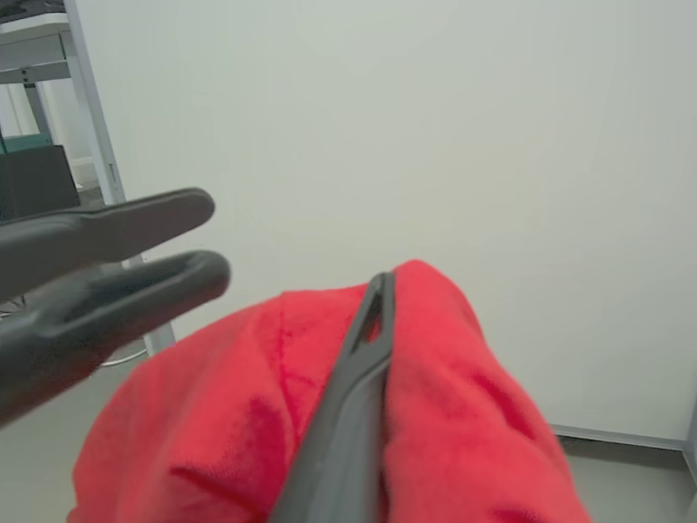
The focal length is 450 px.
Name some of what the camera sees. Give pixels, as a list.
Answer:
- cloth (208,449)

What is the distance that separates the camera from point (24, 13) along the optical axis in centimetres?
94.7

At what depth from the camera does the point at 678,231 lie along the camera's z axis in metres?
0.505

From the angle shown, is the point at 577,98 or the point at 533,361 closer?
the point at 577,98

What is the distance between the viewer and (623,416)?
2.055ft

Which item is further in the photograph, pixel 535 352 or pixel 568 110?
pixel 535 352

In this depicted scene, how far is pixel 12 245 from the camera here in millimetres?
109

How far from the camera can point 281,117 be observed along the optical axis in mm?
657

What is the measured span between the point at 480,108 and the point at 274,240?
0.385 metres

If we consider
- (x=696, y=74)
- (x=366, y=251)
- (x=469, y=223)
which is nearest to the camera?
(x=696, y=74)

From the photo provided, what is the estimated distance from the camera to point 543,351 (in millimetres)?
636

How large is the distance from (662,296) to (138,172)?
840 millimetres

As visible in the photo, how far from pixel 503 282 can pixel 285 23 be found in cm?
46.5

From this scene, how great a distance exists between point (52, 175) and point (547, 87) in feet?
5.947

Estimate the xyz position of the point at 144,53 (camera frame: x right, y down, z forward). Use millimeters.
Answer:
(-307, -314, 705)

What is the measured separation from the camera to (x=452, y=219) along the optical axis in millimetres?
615

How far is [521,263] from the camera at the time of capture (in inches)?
23.60

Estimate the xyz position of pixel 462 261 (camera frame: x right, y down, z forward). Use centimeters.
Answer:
(16.5, 0.0, 63.2)
